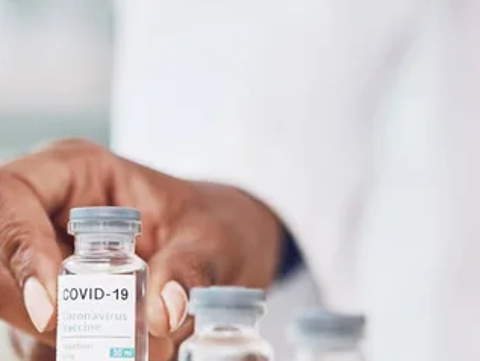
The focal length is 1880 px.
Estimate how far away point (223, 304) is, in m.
0.508
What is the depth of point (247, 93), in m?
0.696
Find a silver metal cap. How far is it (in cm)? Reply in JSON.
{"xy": [226, 299], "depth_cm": 50.7}
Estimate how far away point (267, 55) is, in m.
0.696
